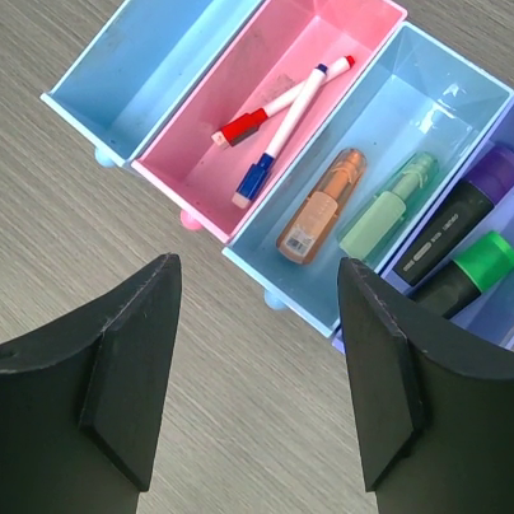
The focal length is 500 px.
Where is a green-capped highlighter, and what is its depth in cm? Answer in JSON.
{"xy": [364, 237], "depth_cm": 32.1}
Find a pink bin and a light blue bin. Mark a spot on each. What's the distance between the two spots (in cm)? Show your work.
Pink bin: at (319, 17), depth ≈ 36.0 cm
Light blue bin: at (421, 99), depth ≈ 34.2 cm
Difference across the image ≈ 9.3 cm
Depth difference = 36.0 - 34.2 = 1.8 cm
Distance = √(difference across the image² + depth difference²) = √(9.3² + 1.8²) = 9.5 cm
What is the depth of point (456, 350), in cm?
7.8
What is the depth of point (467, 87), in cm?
29.3
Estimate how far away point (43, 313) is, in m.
0.364
